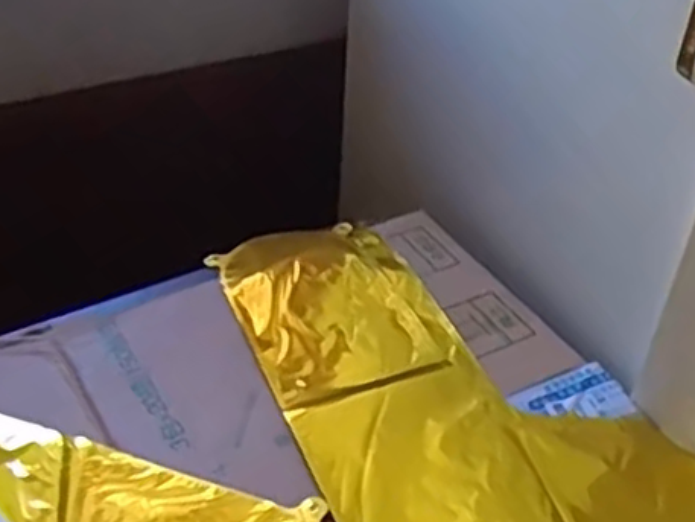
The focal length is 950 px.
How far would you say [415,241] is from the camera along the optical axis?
78.6 cm

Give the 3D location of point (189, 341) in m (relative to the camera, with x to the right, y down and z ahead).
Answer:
(-0.113, 0.058, 0.684)

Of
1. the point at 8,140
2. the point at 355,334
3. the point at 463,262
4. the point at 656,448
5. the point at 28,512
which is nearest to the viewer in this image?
the point at 28,512

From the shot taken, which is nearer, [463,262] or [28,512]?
[28,512]

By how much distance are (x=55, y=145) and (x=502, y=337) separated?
57.0cm

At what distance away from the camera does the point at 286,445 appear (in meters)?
0.609

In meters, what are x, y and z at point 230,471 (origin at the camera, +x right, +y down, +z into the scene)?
(-0.074, 0.132, 0.595)

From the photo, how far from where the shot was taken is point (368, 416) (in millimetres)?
629

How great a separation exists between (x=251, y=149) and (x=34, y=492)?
1.980 ft

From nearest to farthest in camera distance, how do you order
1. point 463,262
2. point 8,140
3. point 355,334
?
point 355,334, point 463,262, point 8,140

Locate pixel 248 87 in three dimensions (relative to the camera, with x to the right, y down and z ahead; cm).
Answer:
(-10.9, -19.1, 106.1)

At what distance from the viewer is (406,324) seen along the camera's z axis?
693 millimetres

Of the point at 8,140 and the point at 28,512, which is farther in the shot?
the point at 8,140

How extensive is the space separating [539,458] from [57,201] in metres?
0.694

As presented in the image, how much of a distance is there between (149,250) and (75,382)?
0.532 m

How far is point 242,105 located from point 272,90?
38mm

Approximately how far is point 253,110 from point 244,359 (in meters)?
0.479

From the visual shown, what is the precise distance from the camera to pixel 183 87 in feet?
3.414

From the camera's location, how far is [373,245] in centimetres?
77.7

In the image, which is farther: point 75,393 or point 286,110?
point 286,110

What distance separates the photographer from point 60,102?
100.9 centimetres

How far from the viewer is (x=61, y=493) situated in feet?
1.834

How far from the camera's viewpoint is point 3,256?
1.137m
